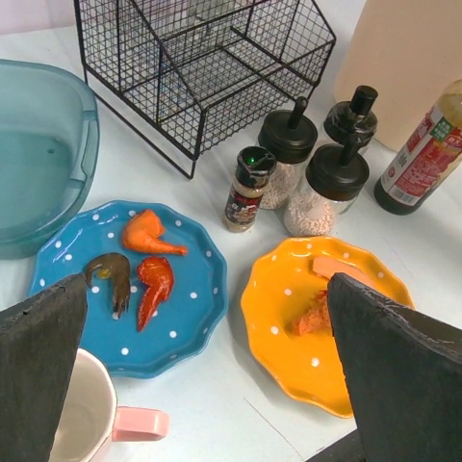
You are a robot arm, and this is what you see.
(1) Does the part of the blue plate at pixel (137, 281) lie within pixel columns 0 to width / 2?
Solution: Yes.
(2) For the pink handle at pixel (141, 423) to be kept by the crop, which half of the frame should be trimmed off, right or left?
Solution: Right.
